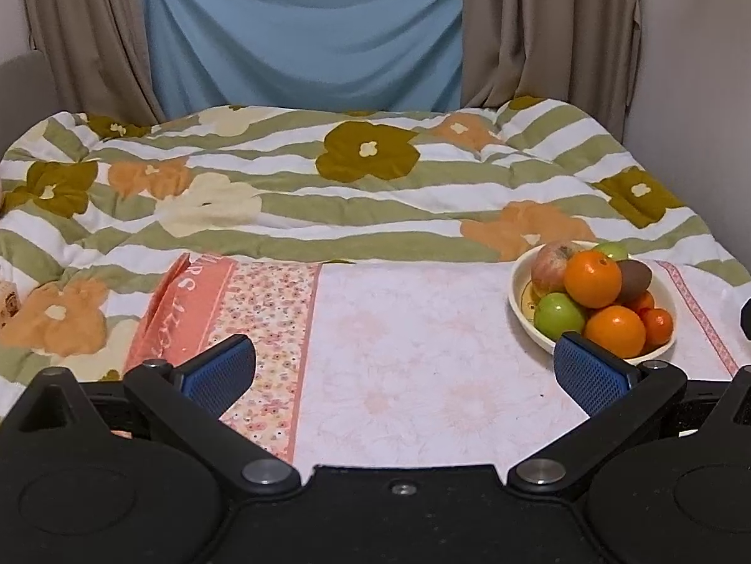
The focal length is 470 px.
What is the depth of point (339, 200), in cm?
100.7
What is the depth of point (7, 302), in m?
0.630
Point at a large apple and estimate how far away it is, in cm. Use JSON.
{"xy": [548, 267], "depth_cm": 46.6}
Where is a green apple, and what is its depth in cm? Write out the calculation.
Pixel: (558, 315)
Edges: (543, 334), (573, 301)
Size in pixels = sqrt((573 - 543)^2 + (334 - 301)^2) = 45 px
Physical size ≈ 4.2 cm
Depth = focal length * physical size / size in pixels = 470 * 4.2 / 45 = 43.9 cm
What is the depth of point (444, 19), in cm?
153.2
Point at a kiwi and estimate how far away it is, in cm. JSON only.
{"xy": [637, 276], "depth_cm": 44.4}
